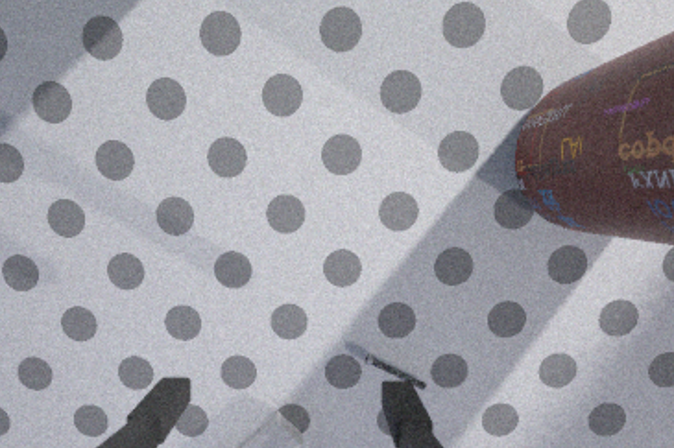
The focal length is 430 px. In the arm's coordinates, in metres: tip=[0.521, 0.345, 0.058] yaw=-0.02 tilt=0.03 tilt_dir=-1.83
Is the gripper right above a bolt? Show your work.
Bolt: at (394, 371)
Spot straight below the gripper: (291, 357)
Error right in the picture ≈ 0.039 m
Error up in the picture ≈ -0.004 m
Picture right, in the arm's axes = (cos(yaw), sin(yaw)) = (cos(-0.02), sin(-0.02)) = (1.000, -0.020)
Picture up, in the arm's axes = (-sin(yaw), cos(yaw)) = (0.020, 1.000)
Move = error right · picture right + error up · picture up = 0.039 · (1.000, -0.020) + (-0.004) · (0.020, 1.000) = (0.039, -0.005) m
New position = tip + move = (0.521, 0.345) + (0.039, -0.005) = (0.560, 0.340) m
Distance to move = √(0.039² + (-0.005)²) = 0.039 m
Lined up (within 0.02 m)? 0.039 ≥ 0.02, so no
